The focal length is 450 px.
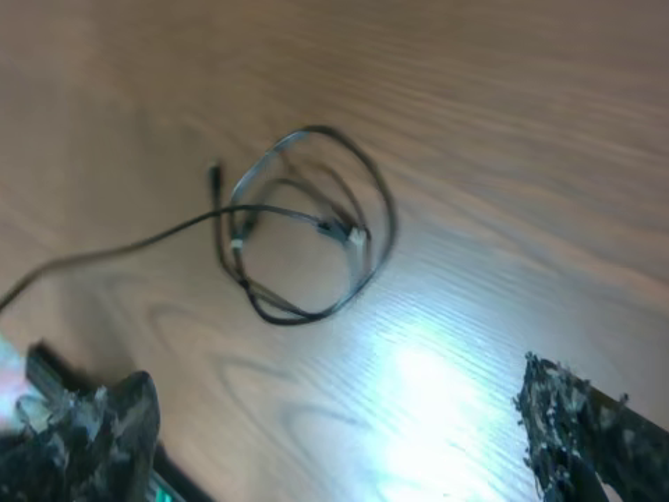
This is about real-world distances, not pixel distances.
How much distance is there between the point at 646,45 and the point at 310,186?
248mm

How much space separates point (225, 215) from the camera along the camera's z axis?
450 mm

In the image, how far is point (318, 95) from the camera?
0.377 metres

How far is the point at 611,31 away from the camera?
0.267 meters

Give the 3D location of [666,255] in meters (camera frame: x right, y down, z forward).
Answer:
(0.194, 0.003, 0.265)

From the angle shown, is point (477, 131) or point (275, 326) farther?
point (275, 326)

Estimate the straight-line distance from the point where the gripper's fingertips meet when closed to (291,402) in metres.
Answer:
0.356

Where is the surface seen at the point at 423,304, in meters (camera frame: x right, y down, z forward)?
(0.068, 0.041, 0.349)

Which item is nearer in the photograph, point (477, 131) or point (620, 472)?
point (620, 472)

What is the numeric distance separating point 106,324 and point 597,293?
56.0 cm

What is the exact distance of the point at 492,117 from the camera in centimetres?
30.7

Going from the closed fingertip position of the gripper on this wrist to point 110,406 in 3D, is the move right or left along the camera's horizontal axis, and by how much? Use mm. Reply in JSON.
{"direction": "left", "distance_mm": 42}

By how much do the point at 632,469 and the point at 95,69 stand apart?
2.069 feet

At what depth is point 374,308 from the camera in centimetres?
37.2

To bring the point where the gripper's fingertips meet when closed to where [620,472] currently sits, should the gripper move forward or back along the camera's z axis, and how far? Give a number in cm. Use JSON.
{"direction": "back", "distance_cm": 3.1}

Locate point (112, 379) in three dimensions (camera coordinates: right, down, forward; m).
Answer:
(-0.297, 0.172, 0.597)

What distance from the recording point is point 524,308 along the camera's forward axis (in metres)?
0.310

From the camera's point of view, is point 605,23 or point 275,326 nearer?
point 605,23

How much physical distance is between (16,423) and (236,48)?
121.2 cm

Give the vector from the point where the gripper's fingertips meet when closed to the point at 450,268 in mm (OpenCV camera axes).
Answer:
(87, -22, 239)

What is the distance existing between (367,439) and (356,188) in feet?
0.704

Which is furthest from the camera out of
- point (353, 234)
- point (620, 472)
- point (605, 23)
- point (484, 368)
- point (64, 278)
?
point (64, 278)

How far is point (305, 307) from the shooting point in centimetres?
40.9

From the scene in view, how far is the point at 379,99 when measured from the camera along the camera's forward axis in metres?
0.349

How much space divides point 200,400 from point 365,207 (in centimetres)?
30.3

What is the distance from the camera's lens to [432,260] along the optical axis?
341 millimetres

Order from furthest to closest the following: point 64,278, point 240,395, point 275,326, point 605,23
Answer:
point 64,278, point 240,395, point 275,326, point 605,23
